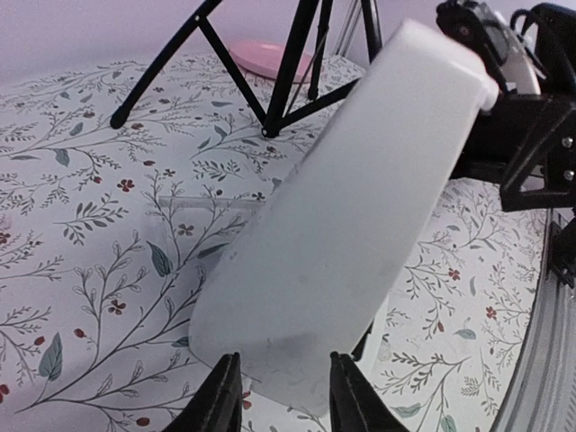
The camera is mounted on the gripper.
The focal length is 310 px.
Find the distance between the tripod legs at <280, 80> and the camera. (in inches) Leave out the unit.
12.3
Find the distance between point <348, 400> and the camera. (in inches) Leave out the unit.
2.6
Find the distance between point <418, 87> and the camera. (in inches) Leave out the unit.
2.7
Find the distance between point <94, 344> and the camera. (in inches) Leave out the unit.
6.3
Find the distance between point <519, 399> and the camera. (in inches) Leave out the unit.
7.8
Find the distance between point <283, 16> and the camera. (in inches) Leave out the unit.
25.0
is point <317, 78> closer than 10 inches to the camera
Yes or no?
No.
Determine whether point <300, 227> is positioned at a distance of less than 7 inches from the camera. Yes or no?
Yes.
